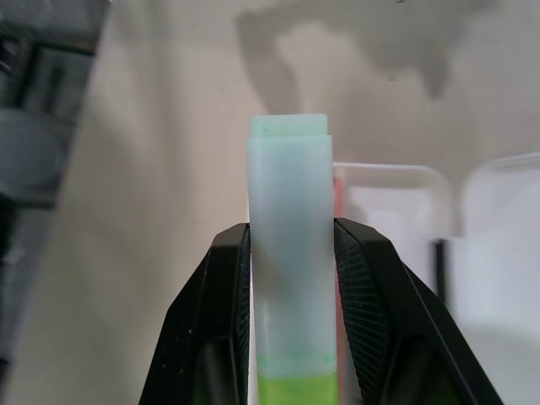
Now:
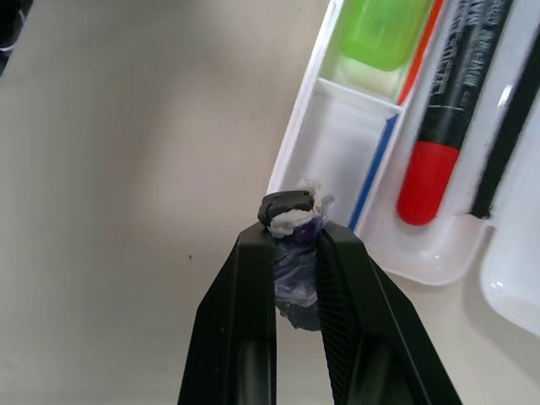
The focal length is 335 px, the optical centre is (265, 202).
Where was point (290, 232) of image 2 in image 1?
moved
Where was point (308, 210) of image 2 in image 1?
moved
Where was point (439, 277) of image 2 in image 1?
out of view
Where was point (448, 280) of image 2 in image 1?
out of view
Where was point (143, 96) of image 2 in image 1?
out of view
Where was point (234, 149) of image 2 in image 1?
out of view
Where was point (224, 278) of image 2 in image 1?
on the gripper
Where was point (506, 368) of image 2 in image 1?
out of view
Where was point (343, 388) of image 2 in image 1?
on the gripper
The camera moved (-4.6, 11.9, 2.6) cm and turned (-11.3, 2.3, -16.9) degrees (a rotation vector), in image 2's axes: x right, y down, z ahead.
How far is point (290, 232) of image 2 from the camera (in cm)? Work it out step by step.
Match in image 1: it moved, so can't triangulate
Depth ~ 8.8 cm
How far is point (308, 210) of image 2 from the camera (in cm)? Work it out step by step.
Match in image 1: it moved, so can't triangulate
Depth ~ 9.1 cm
